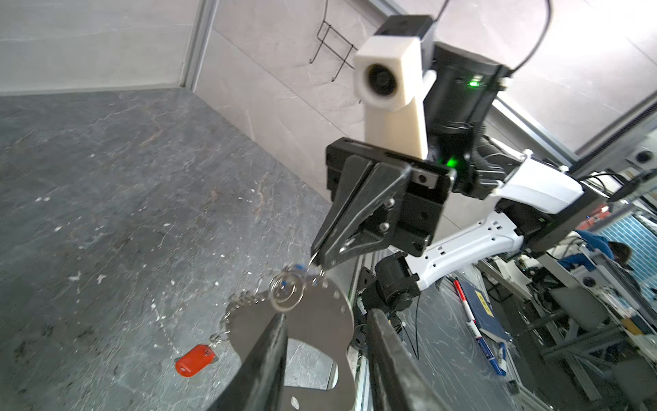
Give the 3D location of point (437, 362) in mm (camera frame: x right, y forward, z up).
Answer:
(252, 531, -364)

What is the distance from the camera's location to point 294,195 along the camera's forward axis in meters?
0.661

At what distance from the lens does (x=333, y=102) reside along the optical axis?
0.679 meters

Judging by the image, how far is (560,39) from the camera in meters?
0.500

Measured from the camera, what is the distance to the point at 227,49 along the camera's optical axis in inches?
27.56

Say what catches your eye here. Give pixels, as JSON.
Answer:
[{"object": "keyring", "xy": [287, 292]}, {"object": "red key", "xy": [195, 362]}, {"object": "chain", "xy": [236, 300]}]

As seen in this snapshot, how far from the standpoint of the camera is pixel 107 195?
0.375 metres

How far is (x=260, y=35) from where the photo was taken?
0.660m

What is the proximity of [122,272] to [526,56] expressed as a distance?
86.6cm

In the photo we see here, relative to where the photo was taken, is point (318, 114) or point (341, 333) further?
point (318, 114)

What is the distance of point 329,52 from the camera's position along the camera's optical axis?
630 mm

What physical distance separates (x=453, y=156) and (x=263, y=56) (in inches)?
25.25

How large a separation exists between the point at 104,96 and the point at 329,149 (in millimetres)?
613

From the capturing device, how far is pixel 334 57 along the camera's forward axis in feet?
2.069

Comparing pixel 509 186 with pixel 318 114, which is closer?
pixel 509 186

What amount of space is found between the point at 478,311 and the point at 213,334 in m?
0.815

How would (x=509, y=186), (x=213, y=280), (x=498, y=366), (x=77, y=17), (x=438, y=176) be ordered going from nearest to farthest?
(x=438, y=176) → (x=509, y=186) → (x=213, y=280) → (x=77, y=17) → (x=498, y=366)

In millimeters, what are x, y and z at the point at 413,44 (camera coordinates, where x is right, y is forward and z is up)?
(44, 120, 73)
